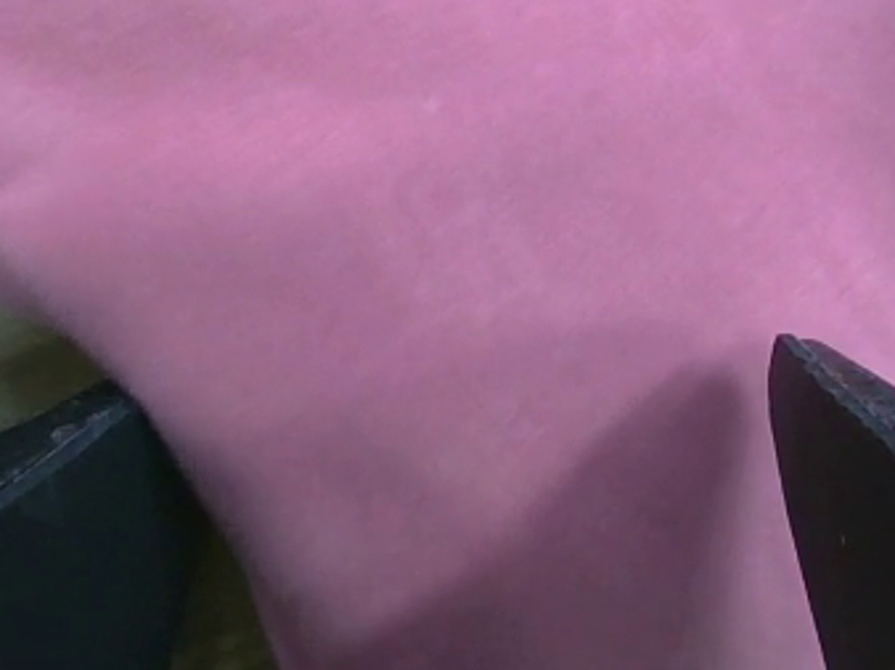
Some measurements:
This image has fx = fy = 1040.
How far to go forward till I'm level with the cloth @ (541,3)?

~5.2 cm

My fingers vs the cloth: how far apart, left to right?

0.6 cm right

